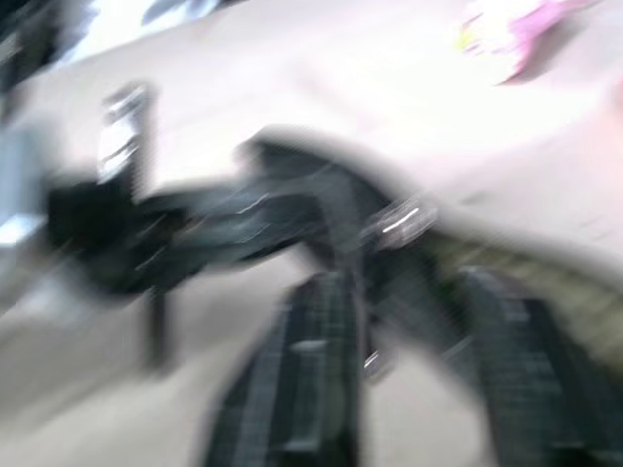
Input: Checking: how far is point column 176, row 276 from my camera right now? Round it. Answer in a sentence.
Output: Point column 176, row 276 is at a depth of 22 centimeters.
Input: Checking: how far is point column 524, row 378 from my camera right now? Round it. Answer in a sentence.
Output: Point column 524, row 378 is at a depth of 7 centimeters.
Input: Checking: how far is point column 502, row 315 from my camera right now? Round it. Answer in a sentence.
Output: Point column 502, row 315 is at a depth of 8 centimeters.
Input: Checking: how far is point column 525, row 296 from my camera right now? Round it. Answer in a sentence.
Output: Point column 525, row 296 is at a depth of 9 centimeters.
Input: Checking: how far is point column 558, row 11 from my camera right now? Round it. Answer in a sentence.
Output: Point column 558, row 11 is at a depth of 44 centimeters.
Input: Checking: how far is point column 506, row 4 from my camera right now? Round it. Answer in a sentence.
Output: Point column 506, row 4 is at a depth of 43 centimeters.
